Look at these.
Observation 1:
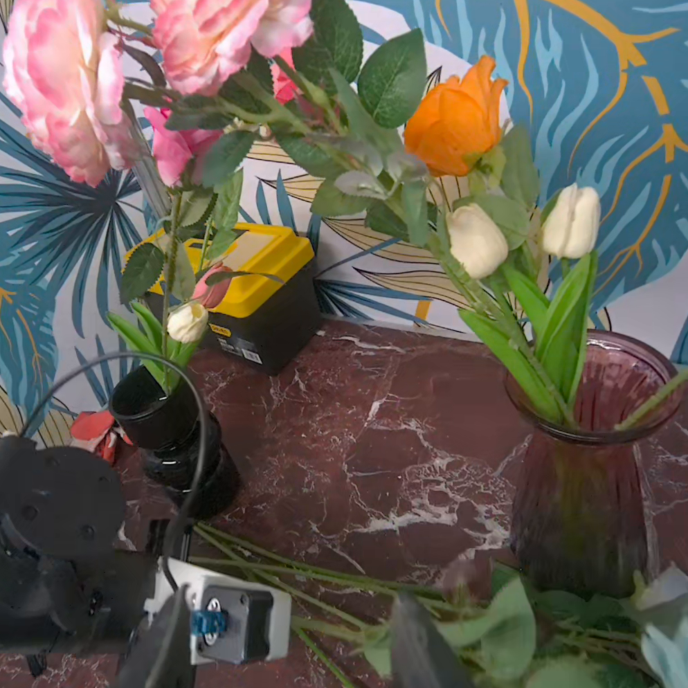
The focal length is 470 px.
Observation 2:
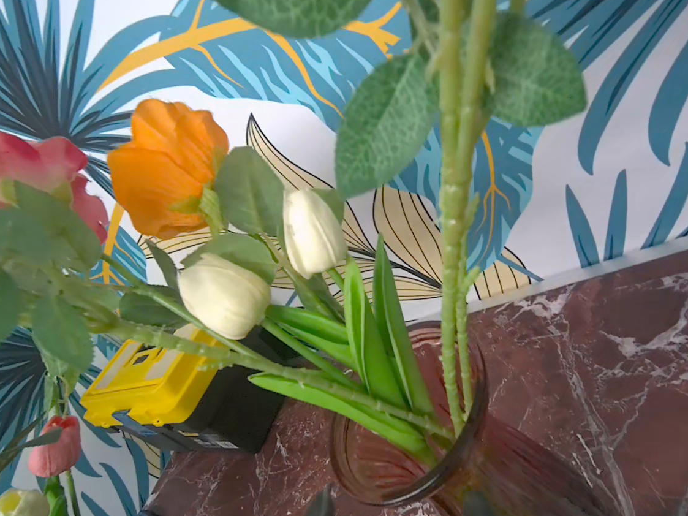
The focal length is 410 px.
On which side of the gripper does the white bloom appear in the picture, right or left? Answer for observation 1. Right
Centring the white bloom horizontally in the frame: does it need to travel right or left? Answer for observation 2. Right
